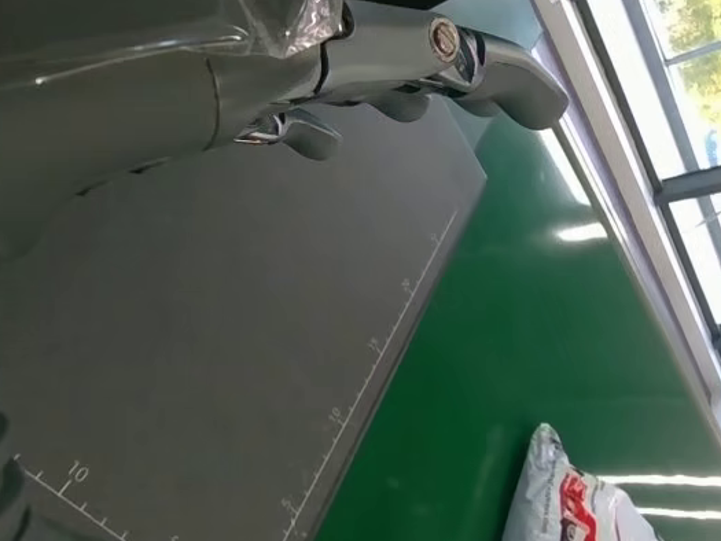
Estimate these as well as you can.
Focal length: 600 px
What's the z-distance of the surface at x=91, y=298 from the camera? The surface at x=91, y=298 appears at a camera distance of 21.0 centimetres.
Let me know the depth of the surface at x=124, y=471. The estimated depth of the surface at x=124, y=471 from the camera is 20.8 centimetres.
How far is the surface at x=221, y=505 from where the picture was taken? In this image, the depth of the surface at x=221, y=505 is roughly 23.6 centimetres.
